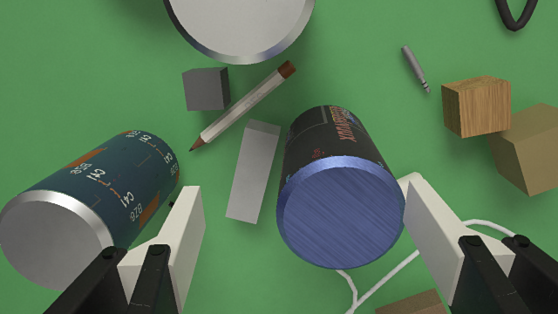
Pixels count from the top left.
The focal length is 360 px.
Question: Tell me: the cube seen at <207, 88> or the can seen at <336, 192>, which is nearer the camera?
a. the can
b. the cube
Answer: a

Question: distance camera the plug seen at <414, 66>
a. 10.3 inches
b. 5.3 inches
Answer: a

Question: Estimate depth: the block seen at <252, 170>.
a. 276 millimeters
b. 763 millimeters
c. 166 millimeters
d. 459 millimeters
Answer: a

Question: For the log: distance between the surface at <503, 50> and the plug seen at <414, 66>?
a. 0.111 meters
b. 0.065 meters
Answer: b

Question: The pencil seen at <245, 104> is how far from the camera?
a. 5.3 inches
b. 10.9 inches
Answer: b

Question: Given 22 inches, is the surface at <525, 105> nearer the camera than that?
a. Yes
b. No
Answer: a

